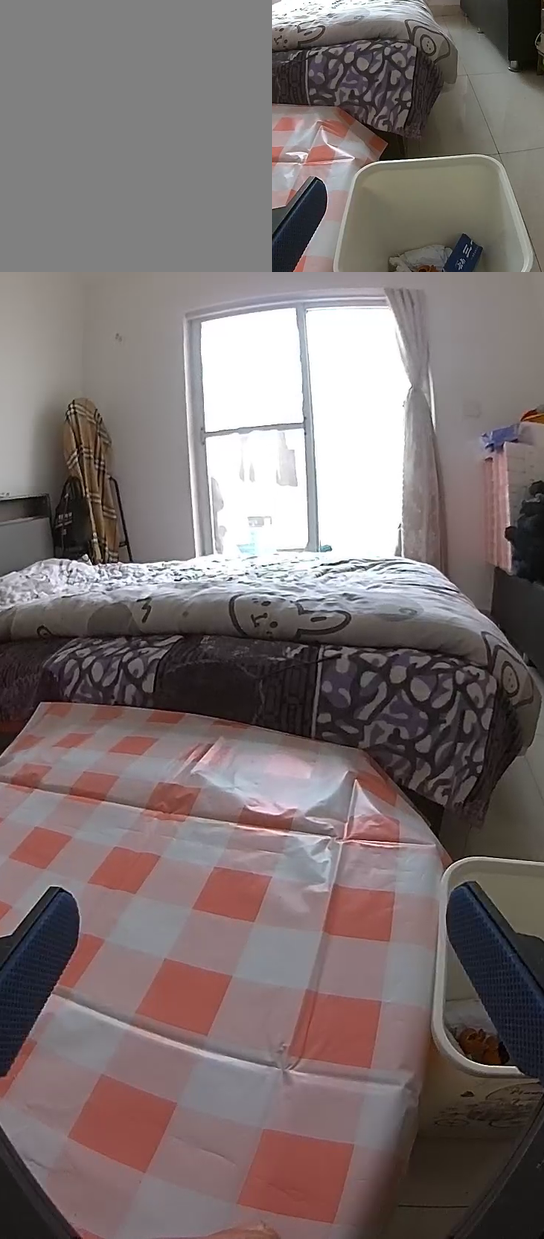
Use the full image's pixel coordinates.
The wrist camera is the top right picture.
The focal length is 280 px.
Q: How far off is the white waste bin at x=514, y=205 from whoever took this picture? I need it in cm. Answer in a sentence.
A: In camera coordinates, the white waste bin at x=514, y=205 has a depth of 33.3 centimetres.
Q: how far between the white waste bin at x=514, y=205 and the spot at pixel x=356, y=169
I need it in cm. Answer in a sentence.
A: The direct distance between the white waste bin at x=514, y=205 and the spot at pixel x=356, y=169 works out to 24.6 centimetres.
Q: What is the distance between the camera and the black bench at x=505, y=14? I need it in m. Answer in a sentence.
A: The distance from the camera to the black bench at x=505, y=14 is 1.120 metres.
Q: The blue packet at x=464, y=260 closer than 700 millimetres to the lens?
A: yes
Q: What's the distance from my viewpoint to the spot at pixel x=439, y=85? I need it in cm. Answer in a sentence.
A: Relative to the camera, the spot at pixel x=439, y=85 sits at a depth of 72.7 centimetres.
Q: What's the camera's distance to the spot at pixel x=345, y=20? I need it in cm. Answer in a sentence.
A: From the lens, the spot at pixel x=345, y=20 is about 69.9 centimetres away.
